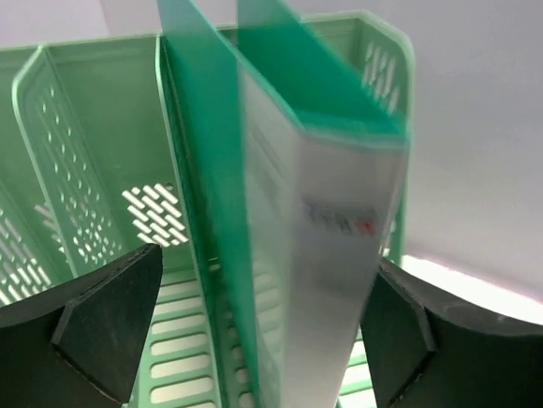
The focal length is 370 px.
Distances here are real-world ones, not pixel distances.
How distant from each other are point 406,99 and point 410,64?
0.078ft

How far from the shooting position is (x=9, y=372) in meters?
0.063

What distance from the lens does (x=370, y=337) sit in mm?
121

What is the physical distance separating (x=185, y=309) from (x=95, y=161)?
0.592 ft

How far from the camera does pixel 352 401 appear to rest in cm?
32.8

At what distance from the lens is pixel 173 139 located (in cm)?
24.8

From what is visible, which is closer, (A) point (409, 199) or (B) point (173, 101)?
(B) point (173, 101)

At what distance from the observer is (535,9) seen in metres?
0.281

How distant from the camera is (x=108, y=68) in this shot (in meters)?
0.276

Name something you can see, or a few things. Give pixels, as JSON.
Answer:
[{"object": "green folder", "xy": [209, 171]}]

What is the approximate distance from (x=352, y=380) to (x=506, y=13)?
13.32 inches

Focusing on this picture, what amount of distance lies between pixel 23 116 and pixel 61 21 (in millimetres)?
326

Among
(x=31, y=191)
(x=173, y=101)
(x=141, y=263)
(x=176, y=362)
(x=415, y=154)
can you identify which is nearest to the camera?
(x=141, y=263)

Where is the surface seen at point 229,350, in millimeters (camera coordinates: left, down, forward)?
(40, 142, 354)

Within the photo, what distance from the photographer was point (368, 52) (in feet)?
0.966

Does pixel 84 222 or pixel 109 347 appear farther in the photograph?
pixel 84 222

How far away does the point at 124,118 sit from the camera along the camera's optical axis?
0.994 feet

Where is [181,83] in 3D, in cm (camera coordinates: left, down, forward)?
(5.9, -7.9, 24.2)
